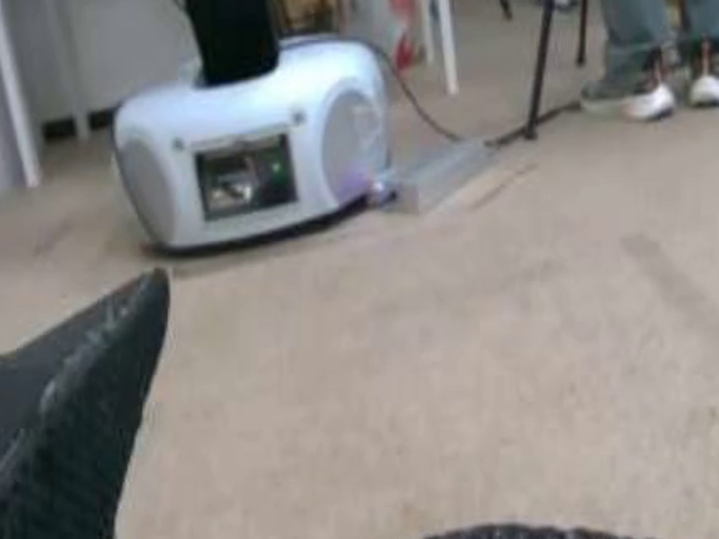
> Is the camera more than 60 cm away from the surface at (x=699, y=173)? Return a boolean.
True
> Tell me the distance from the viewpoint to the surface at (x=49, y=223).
About 180 cm.
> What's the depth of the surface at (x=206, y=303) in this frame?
About 128 cm.
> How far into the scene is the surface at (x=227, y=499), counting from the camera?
About 85 cm.
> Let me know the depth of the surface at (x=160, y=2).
About 239 cm.
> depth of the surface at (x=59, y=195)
About 196 cm.
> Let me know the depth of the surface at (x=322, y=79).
About 139 cm.
